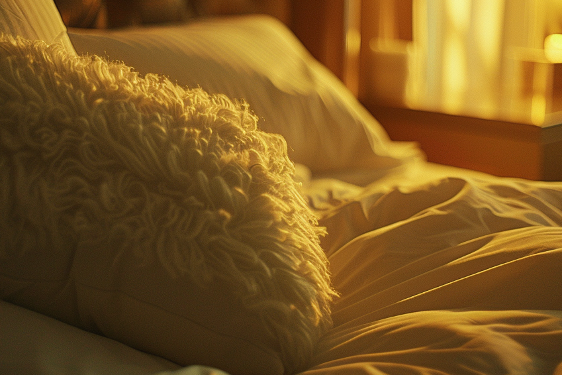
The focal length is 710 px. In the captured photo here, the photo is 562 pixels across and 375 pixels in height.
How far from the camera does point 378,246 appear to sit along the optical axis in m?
0.83

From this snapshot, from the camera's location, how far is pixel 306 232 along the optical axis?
675 millimetres

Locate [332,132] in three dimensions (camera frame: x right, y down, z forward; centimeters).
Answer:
(10, -10, 135)

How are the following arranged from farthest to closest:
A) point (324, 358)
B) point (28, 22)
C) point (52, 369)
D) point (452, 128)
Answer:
point (452, 128) → point (28, 22) → point (324, 358) → point (52, 369)

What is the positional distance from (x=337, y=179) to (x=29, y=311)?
0.80 m

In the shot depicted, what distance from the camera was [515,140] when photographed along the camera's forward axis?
165 cm

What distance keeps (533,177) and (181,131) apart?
1.19 meters

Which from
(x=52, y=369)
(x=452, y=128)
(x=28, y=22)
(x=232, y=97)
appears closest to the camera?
(x=52, y=369)

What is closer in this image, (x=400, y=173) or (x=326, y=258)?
(x=326, y=258)

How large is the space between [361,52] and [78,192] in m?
1.55

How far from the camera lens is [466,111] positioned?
1.77m

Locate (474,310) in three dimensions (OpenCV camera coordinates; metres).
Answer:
(0.18, 0.11, 0.68)

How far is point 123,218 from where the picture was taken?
23.2 inches

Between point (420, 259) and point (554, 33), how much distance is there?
1418 millimetres

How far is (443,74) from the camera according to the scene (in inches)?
98.5

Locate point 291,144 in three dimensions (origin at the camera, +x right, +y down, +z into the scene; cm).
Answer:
(2, -8, 127)

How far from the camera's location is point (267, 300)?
0.59 meters

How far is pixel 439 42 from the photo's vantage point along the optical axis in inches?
97.5

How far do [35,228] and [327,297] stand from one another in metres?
0.27

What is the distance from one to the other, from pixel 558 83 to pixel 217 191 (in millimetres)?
1533

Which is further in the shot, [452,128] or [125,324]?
[452,128]

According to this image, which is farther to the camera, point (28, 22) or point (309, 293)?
point (28, 22)

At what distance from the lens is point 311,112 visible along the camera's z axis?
4.35 ft
